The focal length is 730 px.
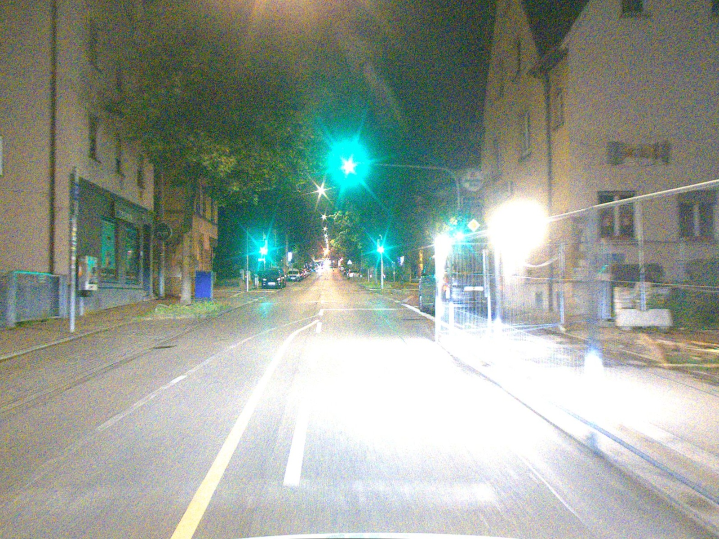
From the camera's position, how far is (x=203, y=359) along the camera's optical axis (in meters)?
13.0

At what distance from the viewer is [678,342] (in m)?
13.5

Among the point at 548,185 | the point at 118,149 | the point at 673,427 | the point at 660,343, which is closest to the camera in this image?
the point at 673,427

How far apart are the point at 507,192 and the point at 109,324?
1533 centimetres

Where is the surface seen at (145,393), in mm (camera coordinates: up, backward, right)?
(-1519, -9316, -2755)

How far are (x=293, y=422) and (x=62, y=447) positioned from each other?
2.14 m

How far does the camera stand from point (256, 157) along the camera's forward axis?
2551 cm

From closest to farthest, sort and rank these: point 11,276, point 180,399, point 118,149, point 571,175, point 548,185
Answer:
point 180,399 < point 11,276 < point 571,175 < point 548,185 < point 118,149

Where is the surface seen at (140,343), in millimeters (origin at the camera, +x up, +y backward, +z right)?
(-1565, -15969, -4844)

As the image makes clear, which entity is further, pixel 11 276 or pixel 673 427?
pixel 11 276

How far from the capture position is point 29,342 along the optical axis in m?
15.2

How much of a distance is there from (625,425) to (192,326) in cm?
1553

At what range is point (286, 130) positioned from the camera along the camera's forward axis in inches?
968

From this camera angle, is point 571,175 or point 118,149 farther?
point 118,149

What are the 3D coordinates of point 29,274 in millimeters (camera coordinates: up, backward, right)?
(-118, -19089, -8756)

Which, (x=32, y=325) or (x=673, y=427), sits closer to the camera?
(x=673, y=427)

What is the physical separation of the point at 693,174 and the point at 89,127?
18.9 meters

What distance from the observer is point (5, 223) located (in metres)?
22.0

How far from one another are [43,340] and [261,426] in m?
10.4

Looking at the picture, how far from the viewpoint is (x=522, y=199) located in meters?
26.3

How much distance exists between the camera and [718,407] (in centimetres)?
793

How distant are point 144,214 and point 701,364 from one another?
2497 cm

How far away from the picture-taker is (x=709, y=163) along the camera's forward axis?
2122 cm
